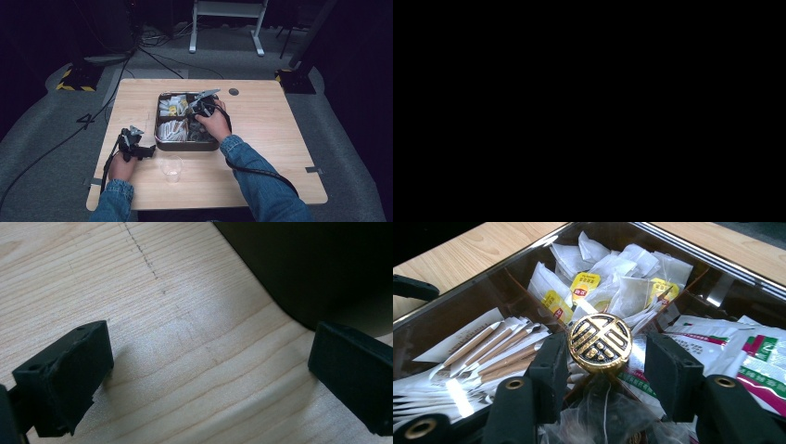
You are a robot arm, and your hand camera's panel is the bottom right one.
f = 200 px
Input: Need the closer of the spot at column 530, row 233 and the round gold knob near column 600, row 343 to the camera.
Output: the round gold knob near column 600, row 343
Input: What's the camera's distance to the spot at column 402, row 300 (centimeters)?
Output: The spot at column 402, row 300 sits about 24.6 centimeters away.
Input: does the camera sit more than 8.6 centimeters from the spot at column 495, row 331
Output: yep
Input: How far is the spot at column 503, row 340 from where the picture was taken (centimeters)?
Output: 16.4 centimeters.
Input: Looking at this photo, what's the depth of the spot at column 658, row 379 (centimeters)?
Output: About 8.4 centimeters.
